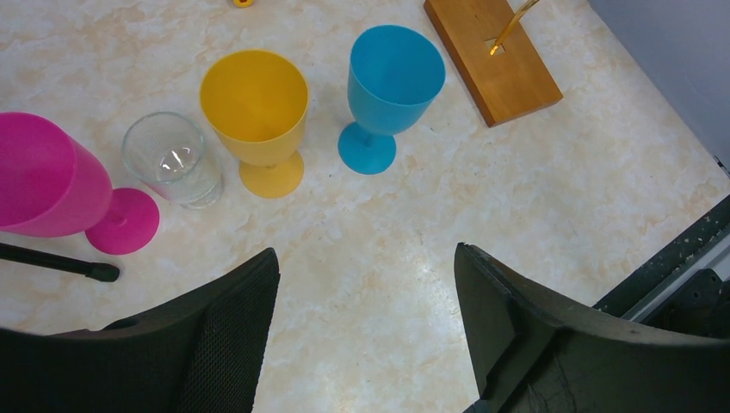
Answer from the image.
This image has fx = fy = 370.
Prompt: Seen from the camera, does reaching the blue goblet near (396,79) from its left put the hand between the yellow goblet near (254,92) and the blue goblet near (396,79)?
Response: yes

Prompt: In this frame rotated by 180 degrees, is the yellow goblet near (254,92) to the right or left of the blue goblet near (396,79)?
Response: right

